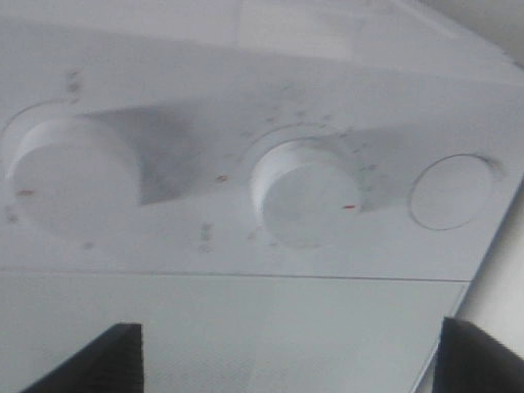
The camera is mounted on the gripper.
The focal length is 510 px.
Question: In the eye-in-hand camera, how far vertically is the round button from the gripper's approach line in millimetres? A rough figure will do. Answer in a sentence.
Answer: In the end effector frame, the vertical misalignment between the approach axis and the round button is 13mm up.

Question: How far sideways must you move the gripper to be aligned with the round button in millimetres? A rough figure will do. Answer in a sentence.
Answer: The TCP must translate sideways to align with the round button, by 67mm right.

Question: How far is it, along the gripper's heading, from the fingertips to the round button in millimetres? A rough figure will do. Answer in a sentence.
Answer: Along the gripper's pointing direction, the round button lies ahead of the fingertips by 91mm.

